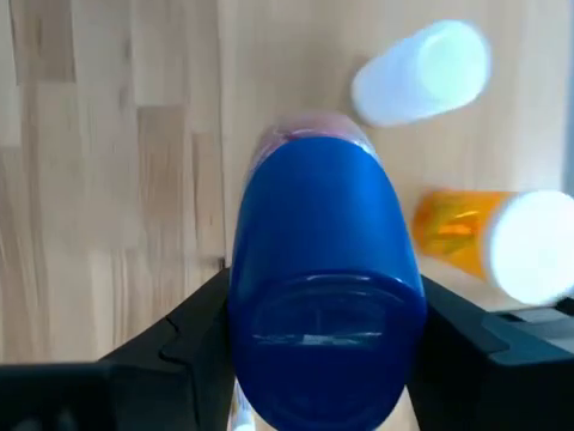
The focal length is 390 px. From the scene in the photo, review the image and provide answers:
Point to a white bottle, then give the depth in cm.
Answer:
(419, 74), 14.3 cm

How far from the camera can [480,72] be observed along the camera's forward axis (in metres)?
0.144

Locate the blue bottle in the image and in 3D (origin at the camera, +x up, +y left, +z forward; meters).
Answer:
(324, 281), at (-0.012, -0.007, 0.071)

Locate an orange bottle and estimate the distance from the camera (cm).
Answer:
(504, 246), 14.8 cm

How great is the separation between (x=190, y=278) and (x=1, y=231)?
0.155 m

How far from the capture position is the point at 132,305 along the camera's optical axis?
334mm

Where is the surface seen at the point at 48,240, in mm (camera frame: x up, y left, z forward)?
(-20, 196, 312)

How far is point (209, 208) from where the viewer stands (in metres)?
0.337

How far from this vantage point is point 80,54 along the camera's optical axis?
0.299 m

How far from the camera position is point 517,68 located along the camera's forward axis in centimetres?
21.4

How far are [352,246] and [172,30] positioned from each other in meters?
0.302

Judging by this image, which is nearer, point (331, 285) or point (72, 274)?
point (331, 285)

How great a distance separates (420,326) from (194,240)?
0.283 metres

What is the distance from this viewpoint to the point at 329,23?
190 mm

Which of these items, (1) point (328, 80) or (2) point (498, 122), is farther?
(2) point (498, 122)

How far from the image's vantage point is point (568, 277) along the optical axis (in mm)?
154

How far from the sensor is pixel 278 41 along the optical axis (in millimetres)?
187

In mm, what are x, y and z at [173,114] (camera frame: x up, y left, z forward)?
(84, 94, 320)

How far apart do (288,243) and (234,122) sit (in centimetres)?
12.5

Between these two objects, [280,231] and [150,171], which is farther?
[150,171]
